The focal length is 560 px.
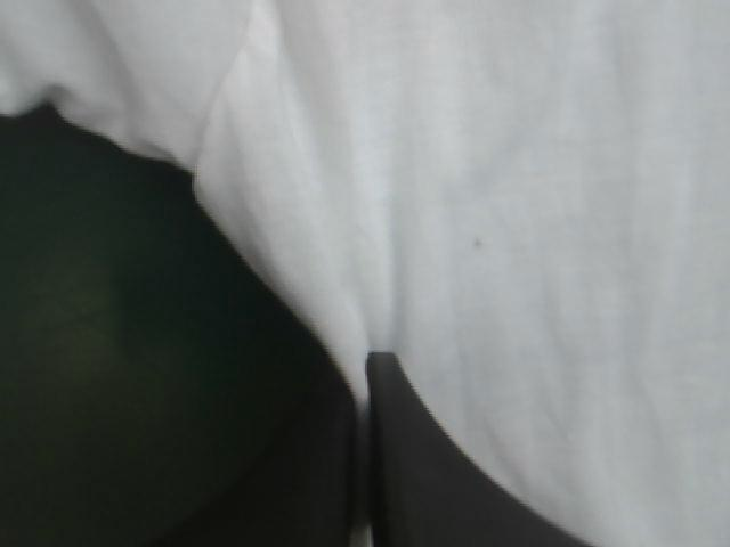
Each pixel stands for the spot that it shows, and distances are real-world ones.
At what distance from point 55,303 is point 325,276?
62mm

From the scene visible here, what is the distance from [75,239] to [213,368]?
43mm

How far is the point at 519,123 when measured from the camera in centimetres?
13.1

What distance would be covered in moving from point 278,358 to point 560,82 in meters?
0.09

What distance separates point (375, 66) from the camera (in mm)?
124

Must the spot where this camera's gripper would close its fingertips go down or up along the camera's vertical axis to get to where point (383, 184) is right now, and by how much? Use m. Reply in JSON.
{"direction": "up", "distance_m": 0.046}

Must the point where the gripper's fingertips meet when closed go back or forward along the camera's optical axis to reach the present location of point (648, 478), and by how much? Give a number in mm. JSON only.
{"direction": "forward", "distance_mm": 27}

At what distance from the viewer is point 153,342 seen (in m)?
0.13

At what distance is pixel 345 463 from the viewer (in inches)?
3.12

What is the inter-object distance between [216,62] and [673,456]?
0.15 m

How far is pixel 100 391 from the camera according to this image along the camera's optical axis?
13.4cm

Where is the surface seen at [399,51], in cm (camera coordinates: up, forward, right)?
(4.3, 12.5, 0.9)

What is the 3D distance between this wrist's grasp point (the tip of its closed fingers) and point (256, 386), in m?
0.03

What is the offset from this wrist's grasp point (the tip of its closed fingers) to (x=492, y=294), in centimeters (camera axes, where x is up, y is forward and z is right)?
(2.0, 1.5, 3.0)

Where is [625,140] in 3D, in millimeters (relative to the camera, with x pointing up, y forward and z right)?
(25, 134, 62)

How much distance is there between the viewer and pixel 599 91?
13.2cm

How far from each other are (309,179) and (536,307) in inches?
2.48

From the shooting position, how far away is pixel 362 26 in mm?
122

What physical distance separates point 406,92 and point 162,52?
0.05 metres

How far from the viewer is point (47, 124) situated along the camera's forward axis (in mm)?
122

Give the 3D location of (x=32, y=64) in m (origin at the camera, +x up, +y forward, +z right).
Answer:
(0.037, 0.115, -0.066)

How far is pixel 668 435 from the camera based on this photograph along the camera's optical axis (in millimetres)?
146
